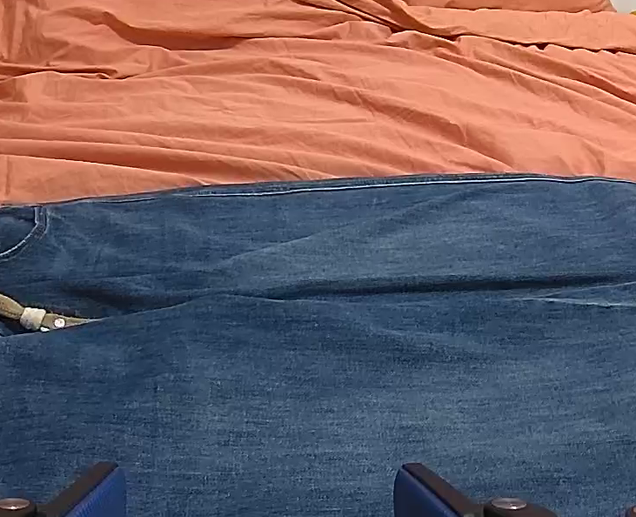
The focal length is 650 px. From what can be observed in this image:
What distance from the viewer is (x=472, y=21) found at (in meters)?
1.195

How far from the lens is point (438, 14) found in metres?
1.194

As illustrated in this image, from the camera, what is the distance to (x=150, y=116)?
819 millimetres

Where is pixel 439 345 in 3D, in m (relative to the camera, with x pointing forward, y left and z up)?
(0.452, -0.088, -0.061)

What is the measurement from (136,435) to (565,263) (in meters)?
0.399

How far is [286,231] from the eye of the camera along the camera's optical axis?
0.596 metres

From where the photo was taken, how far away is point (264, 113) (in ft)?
2.723

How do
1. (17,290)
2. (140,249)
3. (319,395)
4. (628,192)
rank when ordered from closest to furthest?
1. (319,395)
2. (17,290)
3. (140,249)
4. (628,192)

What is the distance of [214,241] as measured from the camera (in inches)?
22.44

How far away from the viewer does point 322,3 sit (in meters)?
1.129

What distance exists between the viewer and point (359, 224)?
601mm

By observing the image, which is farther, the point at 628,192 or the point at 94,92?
the point at 94,92

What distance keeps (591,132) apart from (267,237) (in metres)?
0.500

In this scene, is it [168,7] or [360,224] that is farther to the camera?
[168,7]

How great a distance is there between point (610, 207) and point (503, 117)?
256 millimetres

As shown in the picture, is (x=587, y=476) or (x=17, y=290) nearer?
(x=587, y=476)

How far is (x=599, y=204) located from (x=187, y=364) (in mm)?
473

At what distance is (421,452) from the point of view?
0.376 m

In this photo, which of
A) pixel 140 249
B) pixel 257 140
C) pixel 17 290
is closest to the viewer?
pixel 17 290

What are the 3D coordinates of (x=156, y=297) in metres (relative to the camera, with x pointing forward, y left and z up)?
(0.485, 0.124, -0.029)

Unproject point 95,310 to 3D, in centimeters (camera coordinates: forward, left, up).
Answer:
(48.0, 17.3, -3.9)

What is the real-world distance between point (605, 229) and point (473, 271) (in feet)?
0.564

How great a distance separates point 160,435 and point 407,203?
364 millimetres
